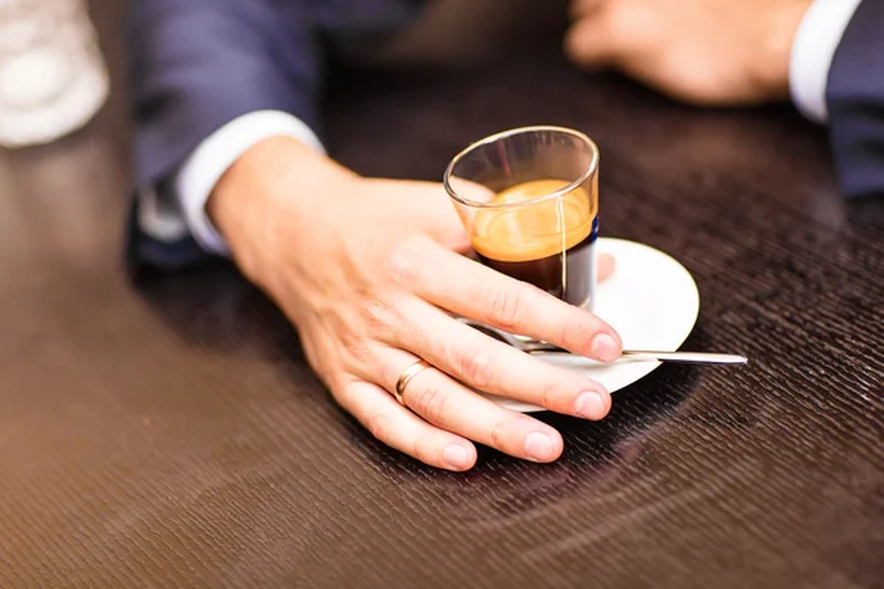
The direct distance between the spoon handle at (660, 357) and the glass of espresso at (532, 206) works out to 76 mm.
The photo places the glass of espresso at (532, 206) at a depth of 586 mm.
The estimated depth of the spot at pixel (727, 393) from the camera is 598 mm.
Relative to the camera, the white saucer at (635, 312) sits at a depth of 623 mm.
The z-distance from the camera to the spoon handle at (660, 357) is 593 mm.
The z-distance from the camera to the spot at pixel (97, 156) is 908 mm.
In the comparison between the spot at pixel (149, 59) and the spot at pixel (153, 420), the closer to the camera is the spot at pixel (153, 420).
